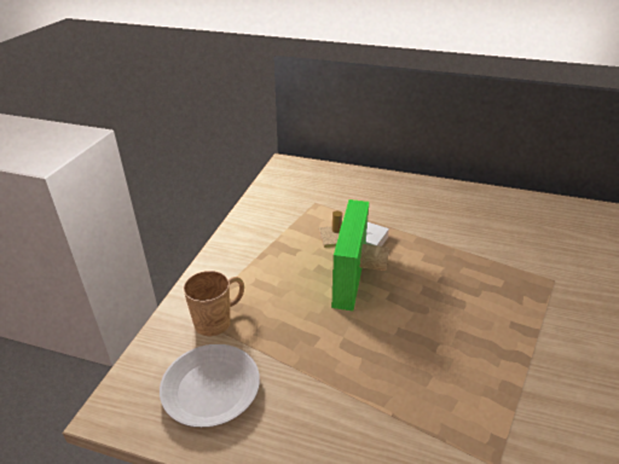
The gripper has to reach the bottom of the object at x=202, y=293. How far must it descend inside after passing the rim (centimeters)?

Roughly 8.6 centimeters

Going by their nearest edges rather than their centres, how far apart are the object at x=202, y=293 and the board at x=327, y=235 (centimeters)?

Roughly 23.4 centimeters

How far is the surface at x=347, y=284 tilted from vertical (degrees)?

Roughly 0 deg

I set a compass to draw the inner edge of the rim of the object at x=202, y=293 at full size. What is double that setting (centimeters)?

Roughly 7.5 centimeters

